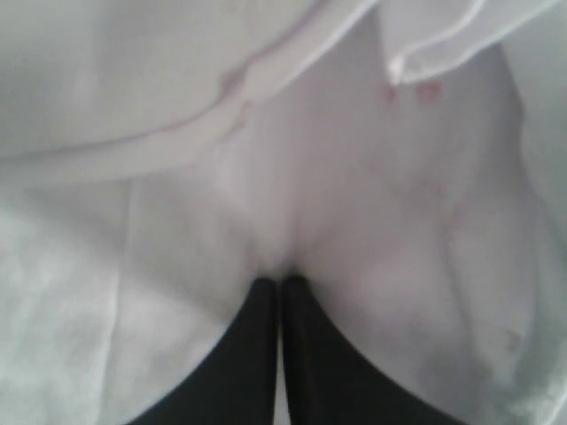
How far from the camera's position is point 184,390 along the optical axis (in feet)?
0.220

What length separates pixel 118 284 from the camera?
12.0 cm

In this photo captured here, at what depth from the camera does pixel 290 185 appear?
0.115 metres

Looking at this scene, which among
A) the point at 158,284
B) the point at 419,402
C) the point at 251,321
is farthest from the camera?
the point at 158,284

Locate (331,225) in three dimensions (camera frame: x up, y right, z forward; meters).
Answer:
(-0.008, 0.013, 0.116)

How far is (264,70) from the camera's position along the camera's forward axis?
106 millimetres

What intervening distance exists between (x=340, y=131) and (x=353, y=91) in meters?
0.010

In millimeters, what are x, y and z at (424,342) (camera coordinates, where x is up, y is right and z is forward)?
(-39, 38, 117)

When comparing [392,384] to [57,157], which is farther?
[57,157]

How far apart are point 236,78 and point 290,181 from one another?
0.097 ft

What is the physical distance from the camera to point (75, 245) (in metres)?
0.119

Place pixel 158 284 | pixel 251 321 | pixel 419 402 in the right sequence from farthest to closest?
pixel 158 284 > pixel 251 321 > pixel 419 402

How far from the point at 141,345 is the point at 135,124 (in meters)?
0.061

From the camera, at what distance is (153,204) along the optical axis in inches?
4.60

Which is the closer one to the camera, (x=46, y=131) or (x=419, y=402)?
(x=419, y=402)

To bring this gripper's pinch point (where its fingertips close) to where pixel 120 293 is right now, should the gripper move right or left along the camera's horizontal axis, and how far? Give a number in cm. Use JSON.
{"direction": "left", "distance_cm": 4.4}

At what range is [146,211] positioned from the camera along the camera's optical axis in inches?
4.61

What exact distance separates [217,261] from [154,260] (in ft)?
0.056

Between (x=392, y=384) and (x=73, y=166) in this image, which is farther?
(x=73, y=166)

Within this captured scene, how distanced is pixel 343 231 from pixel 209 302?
41mm

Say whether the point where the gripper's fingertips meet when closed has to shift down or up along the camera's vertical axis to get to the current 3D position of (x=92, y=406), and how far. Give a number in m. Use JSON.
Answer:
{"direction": "down", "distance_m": 0.028}

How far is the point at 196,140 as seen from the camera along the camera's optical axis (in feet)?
0.363

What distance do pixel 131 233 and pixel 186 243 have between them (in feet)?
0.050

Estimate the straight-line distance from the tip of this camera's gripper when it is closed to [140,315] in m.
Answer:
0.039

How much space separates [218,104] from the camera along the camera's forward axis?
11.0 centimetres

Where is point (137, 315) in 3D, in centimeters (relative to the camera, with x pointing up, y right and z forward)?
(-3.4, -4.0, 12.1)

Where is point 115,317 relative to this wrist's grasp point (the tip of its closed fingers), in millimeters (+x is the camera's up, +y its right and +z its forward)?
(-2, -46, 2)
